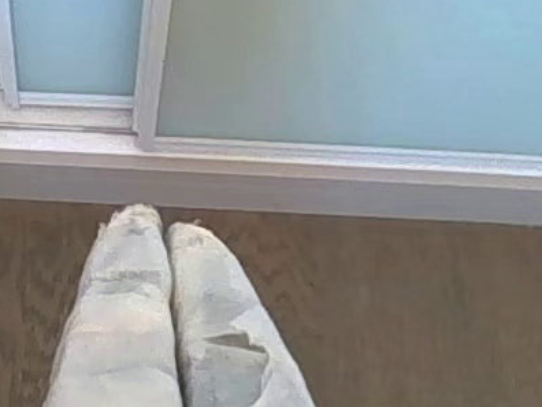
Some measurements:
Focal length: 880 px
> What's the z-distance of the surface at 152,107 from the camera, in centimeters?
about 71.6 centimeters
> What's the z-distance of the surface at 179,199 from the camera, in centimeters?
about 81.0 centimeters
> What's the z-distance of the surface at 435,395 from the camera, in centimeters?
about 77.8 centimeters
> What's the z-distance of the surface at 526,137 from the camera, in centimeters?
about 79.4 centimeters
> What's the z-distance of the surface at 197,6 from the camera, in centimeters?
about 63.1 centimeters
> What's the z-distance of the surface at 496,237 from the camera, in centimeters?
about 87.2 centimeters
> How far apart are the surface at 435,395 and the surface at 152,107 in real space, point to point, in centimeters?
about 33.8 centimeters
> How far back from the lens is the surface at 360,62, in centimeters?
about 69.8 centimeters
